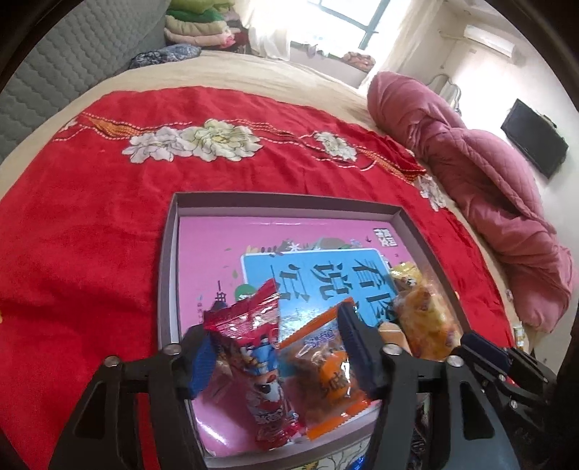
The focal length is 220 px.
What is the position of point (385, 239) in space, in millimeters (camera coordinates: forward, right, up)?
(282, 136, 11)

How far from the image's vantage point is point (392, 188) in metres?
0.375

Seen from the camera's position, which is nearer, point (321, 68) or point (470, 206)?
point (470, 206)

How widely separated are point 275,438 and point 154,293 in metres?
0.138

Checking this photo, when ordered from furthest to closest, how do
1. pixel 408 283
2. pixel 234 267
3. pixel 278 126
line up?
1. pixel 278 126
2. pixel 408 283
3. pixel 234 267

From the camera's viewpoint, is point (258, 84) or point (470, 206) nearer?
point (470, 206)

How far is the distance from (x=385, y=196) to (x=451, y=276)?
0.578 feet

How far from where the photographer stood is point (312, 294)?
0.648 feet

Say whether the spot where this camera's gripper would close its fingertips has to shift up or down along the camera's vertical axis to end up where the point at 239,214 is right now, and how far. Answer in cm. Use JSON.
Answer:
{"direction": "up", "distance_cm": 6.9}

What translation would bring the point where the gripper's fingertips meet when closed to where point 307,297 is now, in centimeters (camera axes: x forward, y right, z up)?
(6.3, 2.0, -0.9)

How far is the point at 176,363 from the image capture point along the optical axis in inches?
2.64

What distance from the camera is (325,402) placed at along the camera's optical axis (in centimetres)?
11.6

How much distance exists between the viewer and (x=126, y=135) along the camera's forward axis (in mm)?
250

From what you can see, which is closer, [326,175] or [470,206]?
[326,175]

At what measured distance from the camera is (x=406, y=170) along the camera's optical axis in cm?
44.3

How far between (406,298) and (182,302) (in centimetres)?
19.8

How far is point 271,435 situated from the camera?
10.9 cm

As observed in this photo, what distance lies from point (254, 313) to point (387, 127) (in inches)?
31.70

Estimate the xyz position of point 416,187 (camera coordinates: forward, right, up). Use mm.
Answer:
(436, 303, 138)

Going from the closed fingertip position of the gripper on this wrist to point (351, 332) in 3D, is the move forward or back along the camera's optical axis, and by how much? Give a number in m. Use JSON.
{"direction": "back", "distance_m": 0.041}

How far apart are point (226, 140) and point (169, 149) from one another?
0.089m

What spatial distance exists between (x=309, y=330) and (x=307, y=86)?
0.962 metres

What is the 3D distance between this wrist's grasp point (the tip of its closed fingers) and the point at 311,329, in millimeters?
30

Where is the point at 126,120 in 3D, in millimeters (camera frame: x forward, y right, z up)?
(271, -278, 223)

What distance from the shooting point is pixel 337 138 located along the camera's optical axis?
42.5 centimetres

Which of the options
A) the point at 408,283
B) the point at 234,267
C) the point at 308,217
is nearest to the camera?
the point at 234,267

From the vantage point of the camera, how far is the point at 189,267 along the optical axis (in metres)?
0.177
